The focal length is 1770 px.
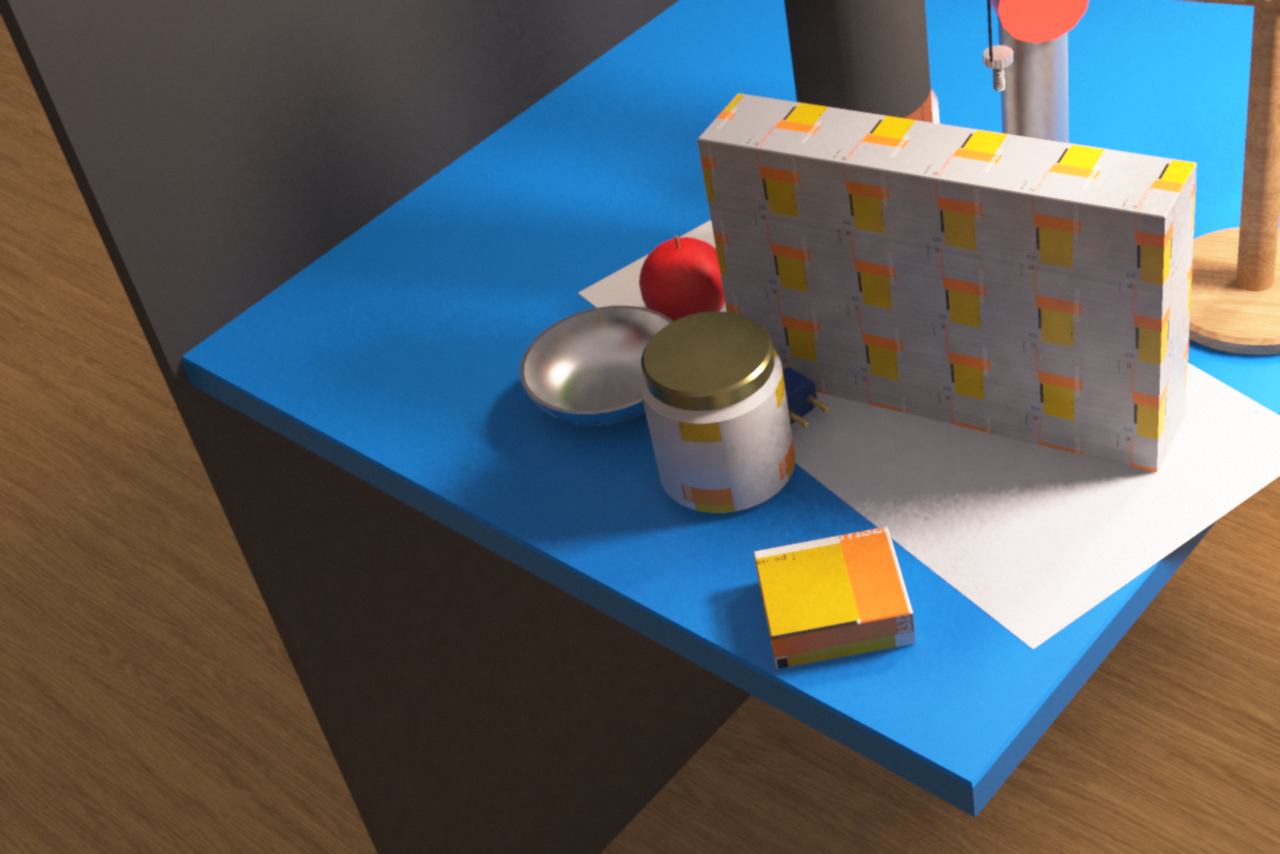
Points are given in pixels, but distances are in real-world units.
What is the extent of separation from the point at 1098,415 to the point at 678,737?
110.9cm

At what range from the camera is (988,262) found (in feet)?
3.408

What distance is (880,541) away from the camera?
1.039m

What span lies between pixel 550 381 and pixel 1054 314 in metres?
0.360

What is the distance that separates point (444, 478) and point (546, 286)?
0.210 meters

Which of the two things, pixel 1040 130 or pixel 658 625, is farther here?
pixel 1040 130

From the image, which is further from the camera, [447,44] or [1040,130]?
[447,44]

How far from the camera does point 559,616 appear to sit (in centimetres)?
182.6

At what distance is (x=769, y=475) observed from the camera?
1.101m

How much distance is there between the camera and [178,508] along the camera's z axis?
103.84 inches

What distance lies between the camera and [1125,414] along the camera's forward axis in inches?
41.78

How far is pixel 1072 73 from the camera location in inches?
56.25

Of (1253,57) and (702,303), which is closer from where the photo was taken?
(1253,57)

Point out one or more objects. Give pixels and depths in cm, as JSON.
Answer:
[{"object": "bolt", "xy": [998, 63], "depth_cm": 114.6}, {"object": "jar", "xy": [717, 412], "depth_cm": 105.9}]

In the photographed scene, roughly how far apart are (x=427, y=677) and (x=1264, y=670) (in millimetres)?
1015

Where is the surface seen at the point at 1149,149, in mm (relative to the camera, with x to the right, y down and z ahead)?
(383, -209, 1333)

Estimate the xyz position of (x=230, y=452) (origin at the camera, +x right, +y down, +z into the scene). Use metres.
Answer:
(-0.326, 0.020, 1.412)

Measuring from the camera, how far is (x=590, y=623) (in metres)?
1.873
